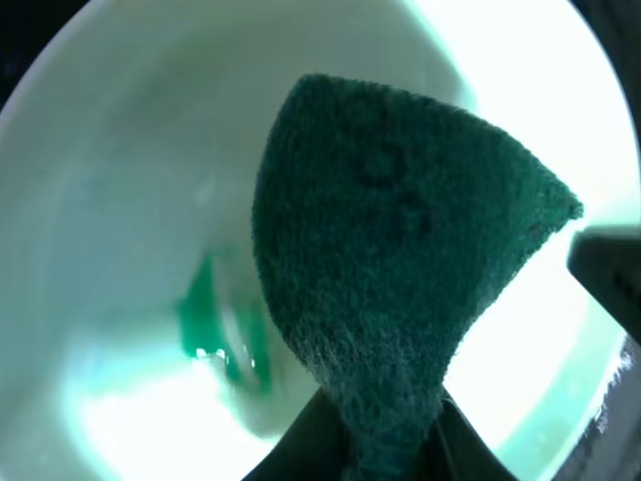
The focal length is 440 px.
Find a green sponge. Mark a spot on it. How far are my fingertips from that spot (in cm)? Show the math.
Where the fingertips would meet: pixel (378, 395), depth ≈ 9.5 cm
Green sponge: pixel (407, 211), depth ≈ 7.1 cm
Forward = object depth - fingertip depth = 7.1 - 9.5 = -2.4 cm
Right of the fingertips ≈ 0.5 cm
Down from the fingertips ≈ -3.8 cm
Total distance = sqrt(forward^2 + right^2 + down^2) = sqrt((-2.4)^2 + 0.5^2 + (-3.8)^2) = 4.5 cm
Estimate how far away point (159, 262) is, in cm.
10.5
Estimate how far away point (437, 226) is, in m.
0.071
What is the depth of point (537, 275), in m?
0.157
